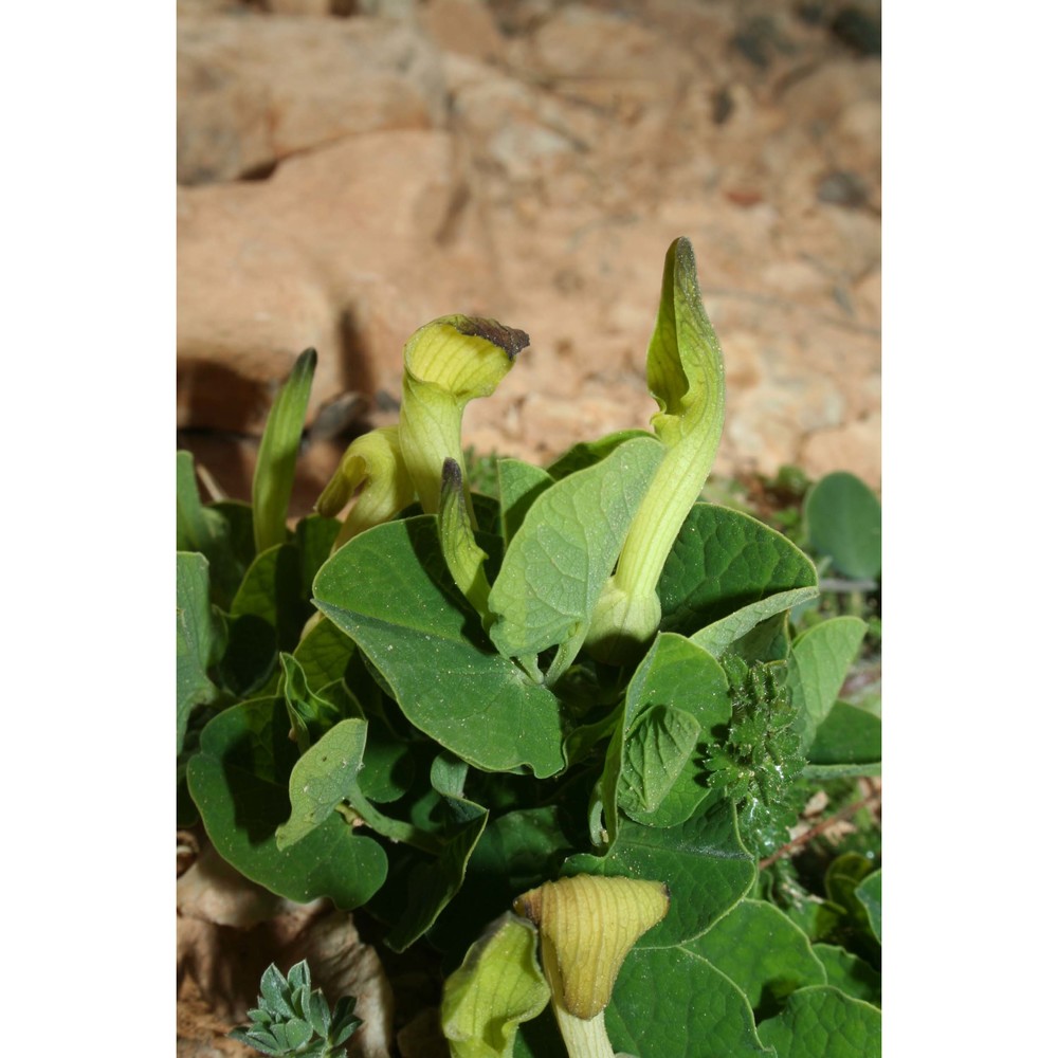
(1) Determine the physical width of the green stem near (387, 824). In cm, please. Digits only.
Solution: 0.2
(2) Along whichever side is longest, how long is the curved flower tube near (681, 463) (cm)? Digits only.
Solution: 4.6
